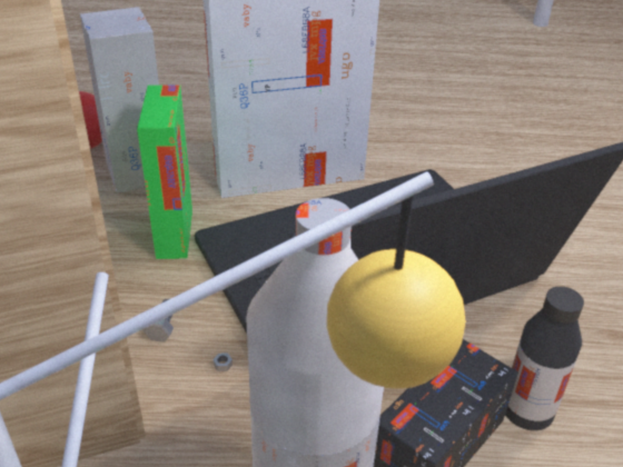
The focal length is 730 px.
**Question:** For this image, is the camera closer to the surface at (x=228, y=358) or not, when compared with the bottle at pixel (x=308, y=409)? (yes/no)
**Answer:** No.

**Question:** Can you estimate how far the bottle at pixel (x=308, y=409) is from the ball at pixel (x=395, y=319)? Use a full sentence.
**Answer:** The 3D distance between the ball at pixel (x=395, y=319) and the bottle at pixel (x=308, y=409) comes to 17.4 cm.

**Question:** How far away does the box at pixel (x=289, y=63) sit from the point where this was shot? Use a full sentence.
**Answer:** The distance between the lens and the box at pixel (x=289, y=63) is 83.4 cm.

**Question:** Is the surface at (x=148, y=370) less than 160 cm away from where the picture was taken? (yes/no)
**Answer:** Yes.

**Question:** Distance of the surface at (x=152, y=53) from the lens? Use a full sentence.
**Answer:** Along the camera's viewing axis, the surface at (x=152, y=53) is 83.5 cm out.

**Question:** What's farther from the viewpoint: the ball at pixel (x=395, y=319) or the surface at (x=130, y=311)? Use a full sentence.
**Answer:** Between the ball at pixel (x=395, y=319) and the surface at (x=130, y=311), the object deeper in the scene is the surface at (x=130, y=311).

